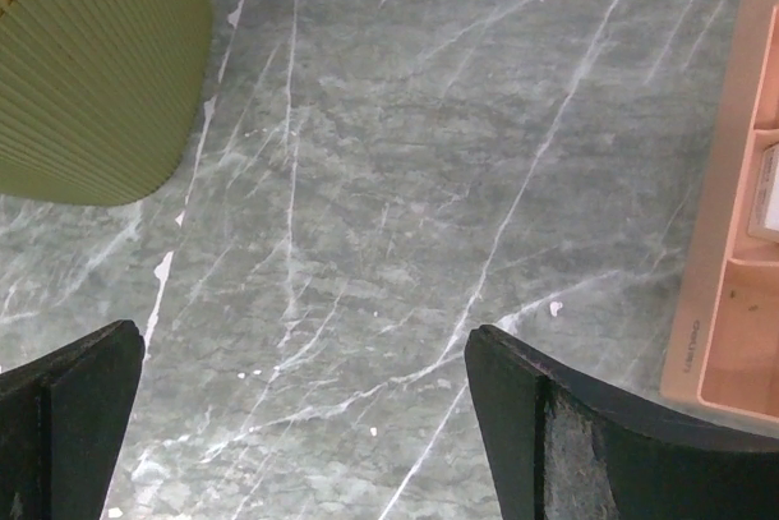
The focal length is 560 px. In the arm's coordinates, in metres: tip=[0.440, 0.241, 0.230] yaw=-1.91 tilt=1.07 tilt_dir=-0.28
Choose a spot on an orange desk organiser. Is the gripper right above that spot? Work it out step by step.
Orange desk organiser: pixel (759, 364)
Spot straight below the gripper: (350, 360)
Offset right in the image: about 0.252 m
Offset up in the image: about -0.002 m
Image right, in the arm's axes = (cos(yaw), sin(yaw)) = (cos(-1.91), sin(-1.91)) = (-0.333, -0.943)
Image up, in the arm's axes = (-sin(yaw), cos(yaw)) = (0.943, -0.333)
Move = offset right * image right + offset up * image up = 0.252 * (-0.333, -0.943) + (-0.002) * (0.943, -0.333) = (-0.086, -0.237) m
Target = tip + move = (0.440, 0.241) + (-0.086, -0.237) = (0.354, 0.004) m
Distance to move = sqrt((-0.086)^2 + (-0.237)^2) = 0.252 m
Lined up (within 0.02 m)? 0.252 >= 0.02, so no
